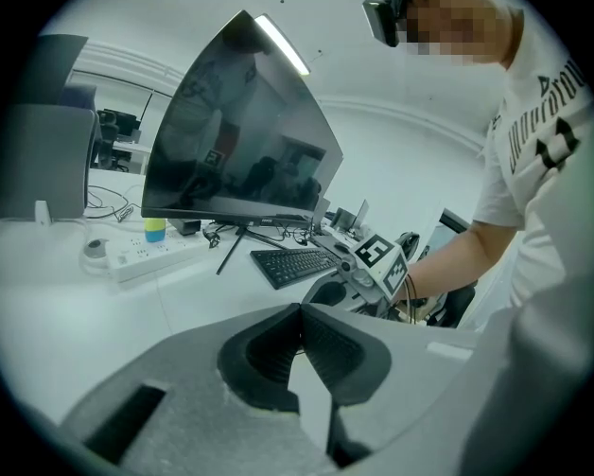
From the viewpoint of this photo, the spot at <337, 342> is 6 cm away.
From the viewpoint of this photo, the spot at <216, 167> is 22 cm away.
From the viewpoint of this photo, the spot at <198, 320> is 18 cm away.
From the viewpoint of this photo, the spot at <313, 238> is 83 cm away.
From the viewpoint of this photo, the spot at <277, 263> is 41 cm away.
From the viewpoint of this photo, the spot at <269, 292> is 32 cm away.
